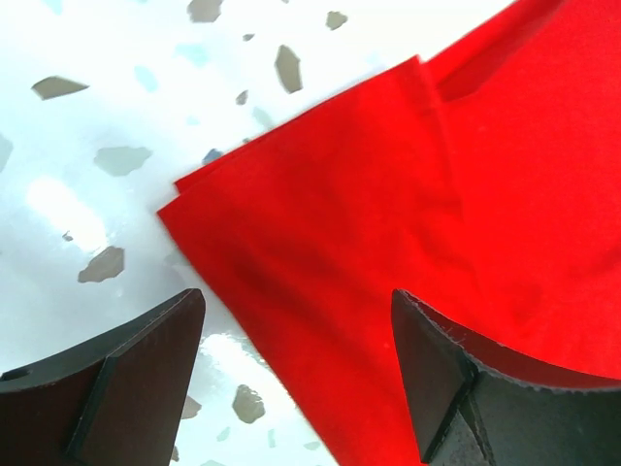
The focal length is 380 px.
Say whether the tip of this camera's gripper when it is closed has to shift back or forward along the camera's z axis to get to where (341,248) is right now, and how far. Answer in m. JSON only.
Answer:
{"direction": "forward", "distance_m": 0.037}

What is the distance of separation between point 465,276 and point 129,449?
17.9cm

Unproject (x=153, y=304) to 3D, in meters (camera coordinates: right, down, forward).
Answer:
(-0.072, 0.030, 0.165)

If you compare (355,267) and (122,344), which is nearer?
(122,344)

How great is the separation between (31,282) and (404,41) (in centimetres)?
19.9

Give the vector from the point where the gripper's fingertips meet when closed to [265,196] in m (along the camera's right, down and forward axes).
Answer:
(-0.015, -0.042, 0.022)

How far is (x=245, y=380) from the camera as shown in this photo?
0.182 m

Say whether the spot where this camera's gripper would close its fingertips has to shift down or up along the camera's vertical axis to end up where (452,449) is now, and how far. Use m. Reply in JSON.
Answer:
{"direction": "down", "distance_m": 0.024}

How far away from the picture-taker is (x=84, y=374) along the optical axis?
2.80 inches

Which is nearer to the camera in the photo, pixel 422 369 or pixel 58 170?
pixel 422 369

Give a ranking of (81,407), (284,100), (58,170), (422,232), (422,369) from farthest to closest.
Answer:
(422,232) > (284,100) > (58,170) > (422,369) > (81,407)

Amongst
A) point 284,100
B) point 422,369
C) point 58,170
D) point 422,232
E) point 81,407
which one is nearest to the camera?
point 81,407

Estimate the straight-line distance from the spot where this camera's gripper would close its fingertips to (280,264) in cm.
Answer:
3.3

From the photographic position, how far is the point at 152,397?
0.329 feet

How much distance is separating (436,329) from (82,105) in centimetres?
15.4

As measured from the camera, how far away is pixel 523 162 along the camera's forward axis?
8.42 inches

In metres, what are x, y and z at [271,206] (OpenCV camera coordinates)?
(-0.021, -0.014, 0.172)

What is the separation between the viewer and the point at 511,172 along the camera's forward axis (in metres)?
0.212

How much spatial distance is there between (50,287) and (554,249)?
0.874 feet

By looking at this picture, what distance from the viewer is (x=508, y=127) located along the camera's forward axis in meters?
0.207

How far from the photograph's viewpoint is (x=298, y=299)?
0.600 ft

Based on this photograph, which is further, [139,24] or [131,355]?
[139,24]

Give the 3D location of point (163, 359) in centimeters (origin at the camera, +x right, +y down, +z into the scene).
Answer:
(-4.4, 3.5, 10.8)

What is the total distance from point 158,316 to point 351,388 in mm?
123

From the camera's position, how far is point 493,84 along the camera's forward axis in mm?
200

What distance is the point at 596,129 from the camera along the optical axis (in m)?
0.230

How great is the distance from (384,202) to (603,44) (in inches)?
6.77
